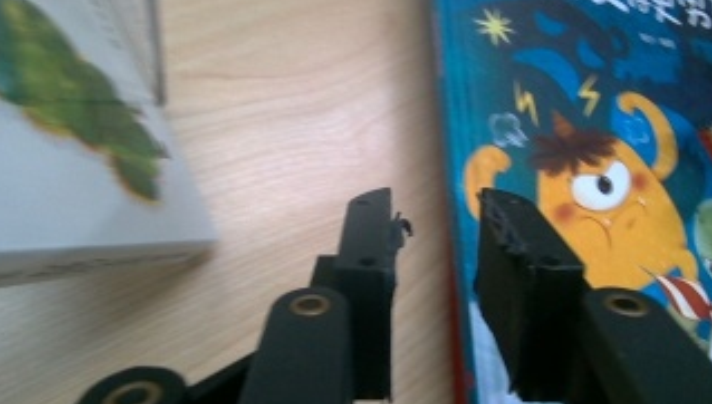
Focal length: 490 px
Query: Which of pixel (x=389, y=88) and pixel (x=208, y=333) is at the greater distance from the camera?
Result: pixel (x=389, y=88)
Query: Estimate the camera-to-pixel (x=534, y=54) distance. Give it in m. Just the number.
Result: 0.208
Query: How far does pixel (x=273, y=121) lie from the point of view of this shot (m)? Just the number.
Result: 0.196
